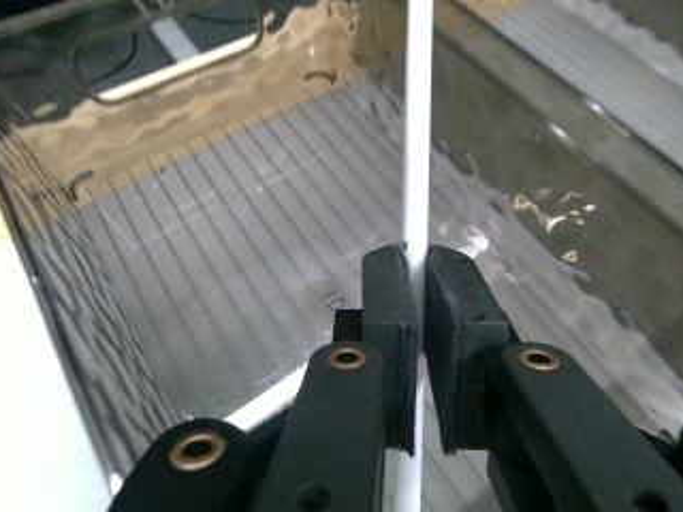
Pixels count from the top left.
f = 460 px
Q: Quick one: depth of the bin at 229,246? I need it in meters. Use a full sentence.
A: The bin at 229,246 lies at roughly 0.216 meters from the camera.
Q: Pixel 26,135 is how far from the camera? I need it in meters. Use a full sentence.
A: The estimated depth of pixel 26,135 from the camera is 0.204 meters.
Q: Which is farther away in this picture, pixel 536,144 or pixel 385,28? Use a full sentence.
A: In terms of distance to the camera, between pixel 536,144 and pixel 385,28 the larger belongs to pixel 385,28.
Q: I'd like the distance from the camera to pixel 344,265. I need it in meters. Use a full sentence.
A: Looking through the camera, pixel 344,265 is about 0.208 meters away.
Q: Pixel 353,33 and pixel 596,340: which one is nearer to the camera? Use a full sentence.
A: When pixel 353,33 and pixel 596,340 are compared by distance to the camera, the closer is pixel 596,340.
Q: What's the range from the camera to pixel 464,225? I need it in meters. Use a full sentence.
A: Seen from the camera, pixel 464,225 lies at a depth of 0.214 meters.
